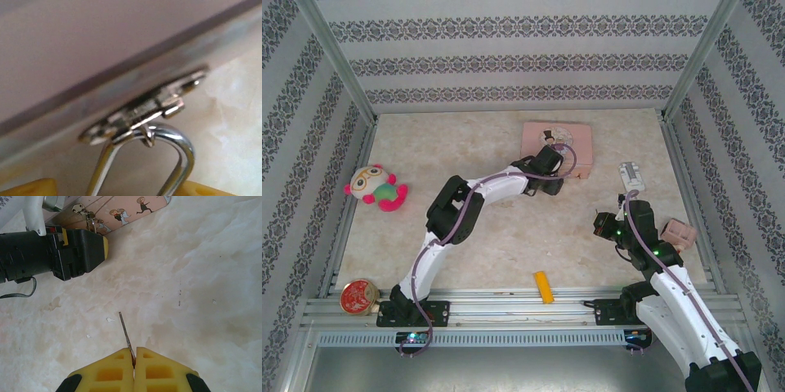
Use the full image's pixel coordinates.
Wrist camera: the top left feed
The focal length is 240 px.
Distance of the surface at 259,109 from the lens (inches)?
4.7
What's the distance from my viewpoint to the surface at 205,165 (inches)?
4.4
How far do you reckon the surface at 135,156 is from the surface at 210,128 (inches)?
1.5
quick q: the surface at 204,155 under 3 in from the cam? (yes/no)
No
If you stretched a string from the surface at 204,155 straight to the surface at 243,106, how long would it be (inches)?
1.2
How far into the scene is the surface at 135,156, counting from the camera (inches)?
4.2
